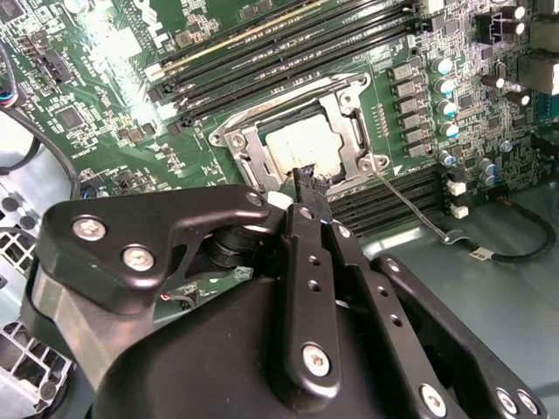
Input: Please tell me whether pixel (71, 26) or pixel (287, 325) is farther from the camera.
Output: pixel (71, 26)
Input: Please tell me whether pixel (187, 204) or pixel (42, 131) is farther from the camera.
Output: pixel (42, 131)
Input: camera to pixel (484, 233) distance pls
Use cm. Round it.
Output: about 23 cm
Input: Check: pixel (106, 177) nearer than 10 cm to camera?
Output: no
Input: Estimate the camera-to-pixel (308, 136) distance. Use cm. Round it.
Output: about 21 cm
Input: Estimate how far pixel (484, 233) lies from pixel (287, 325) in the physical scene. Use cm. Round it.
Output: about 21 cm
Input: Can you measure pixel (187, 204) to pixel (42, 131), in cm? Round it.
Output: about 16 cm
